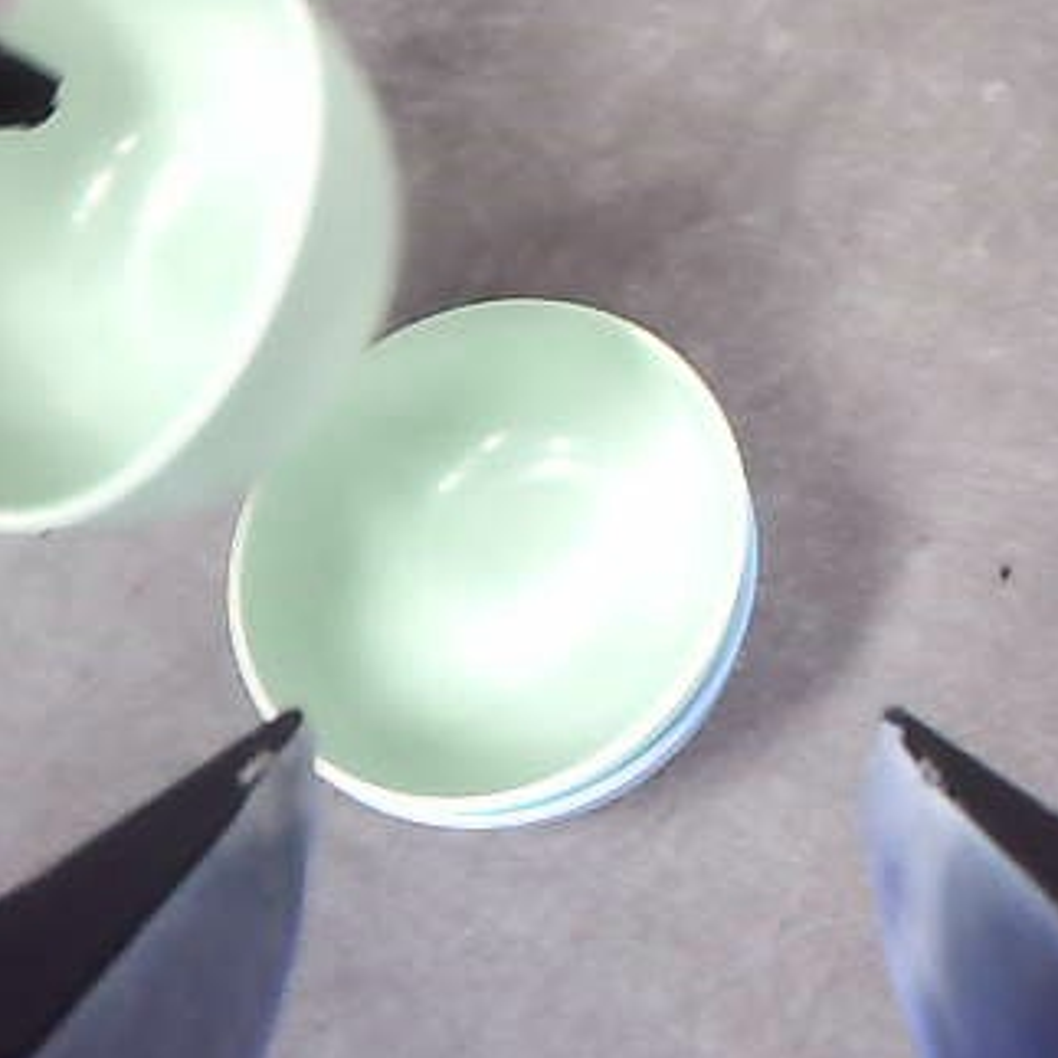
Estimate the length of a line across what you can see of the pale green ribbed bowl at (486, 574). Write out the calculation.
True size ~ 14.0 cm
Edges: (325, 774), (673, 352)
Size in the image = sqrt((673 - 325)**2 + (774 - 352)**2) = 547 px
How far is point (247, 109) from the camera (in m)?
0.392
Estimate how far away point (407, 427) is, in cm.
42.8
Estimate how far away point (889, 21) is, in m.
0.503
